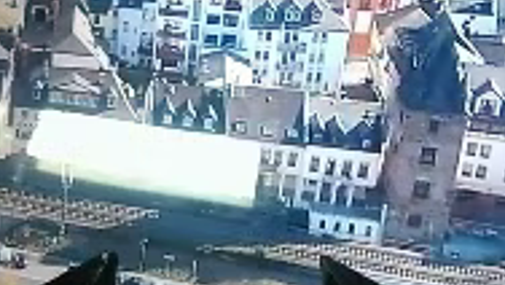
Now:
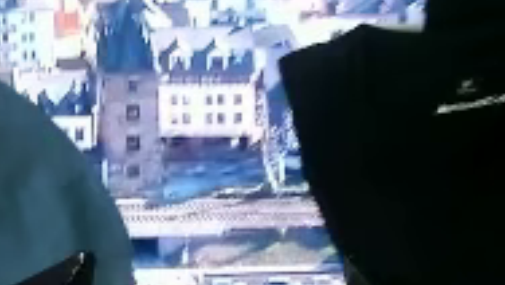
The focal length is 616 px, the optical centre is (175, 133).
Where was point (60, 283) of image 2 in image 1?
on the gripper
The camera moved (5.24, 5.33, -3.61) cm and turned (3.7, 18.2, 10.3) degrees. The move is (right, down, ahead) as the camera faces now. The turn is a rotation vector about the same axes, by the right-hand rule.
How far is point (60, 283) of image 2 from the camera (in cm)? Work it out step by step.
Same point in image 1: it moves with the camera, so can't triangulate
Estimated depth ≈ 16.6 cm
